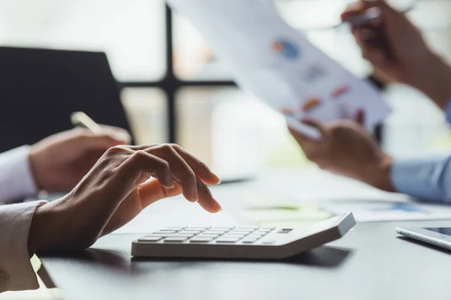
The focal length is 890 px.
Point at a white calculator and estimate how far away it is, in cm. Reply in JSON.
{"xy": [240, 240], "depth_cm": 59.7}
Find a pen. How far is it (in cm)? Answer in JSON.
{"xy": [367, 17], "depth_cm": 97.5}
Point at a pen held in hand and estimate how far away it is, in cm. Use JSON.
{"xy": [85, 122], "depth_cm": 97.8}
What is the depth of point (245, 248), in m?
0.584
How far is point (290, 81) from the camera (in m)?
0.922
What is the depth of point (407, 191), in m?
0.896
